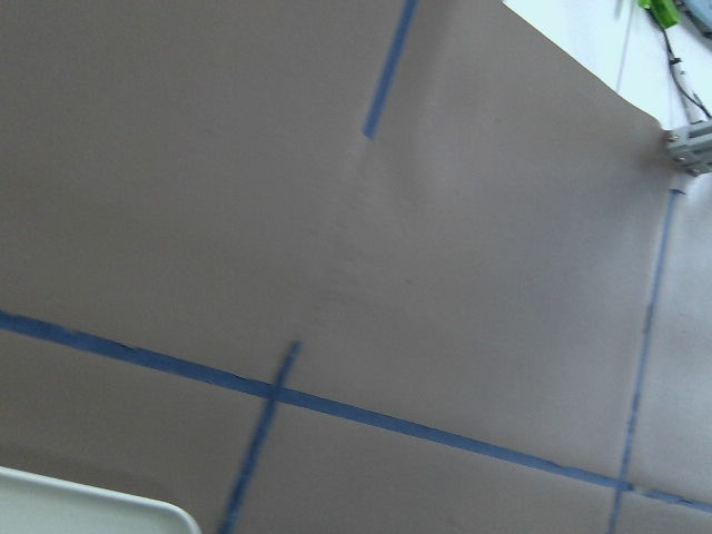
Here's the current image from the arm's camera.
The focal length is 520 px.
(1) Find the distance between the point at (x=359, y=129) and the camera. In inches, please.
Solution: around 16.4 in
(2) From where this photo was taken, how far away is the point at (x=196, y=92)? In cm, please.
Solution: around 34.2 cm
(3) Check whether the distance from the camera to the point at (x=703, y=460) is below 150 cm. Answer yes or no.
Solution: yes
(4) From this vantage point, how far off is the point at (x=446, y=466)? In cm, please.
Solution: around 46.8 cm
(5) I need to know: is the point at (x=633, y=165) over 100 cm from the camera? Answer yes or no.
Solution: no
